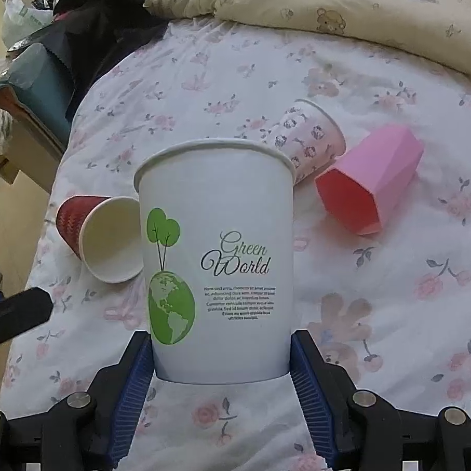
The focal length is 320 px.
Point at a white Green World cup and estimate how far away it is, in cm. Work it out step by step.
Location: (215, 201)
Opposite edges: (214, 139), (214, 384)
Apparent size = 384 − 139 = 245 px
Physical size ≈ 8.0 cm
Distance from the camera = focal length × physical size / apparent size = 320 × 8.0 / 245 = 10.4 cm
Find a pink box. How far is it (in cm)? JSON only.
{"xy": [362, 189], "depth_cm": 20.8}
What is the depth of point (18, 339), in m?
0.324
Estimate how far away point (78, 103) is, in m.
0.615
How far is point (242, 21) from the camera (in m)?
0.543
